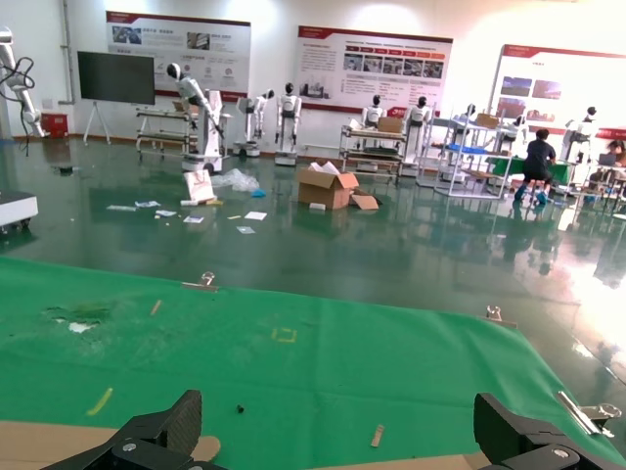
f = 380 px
[INFO] point x=164, y=305 z-depth: 0.69 m
[INFO] nearer the camera, point x=347, y=323 or point x=239, y=243: point x=347, y=323
[INFO] depth at point x=31, y=245: 2.68 m
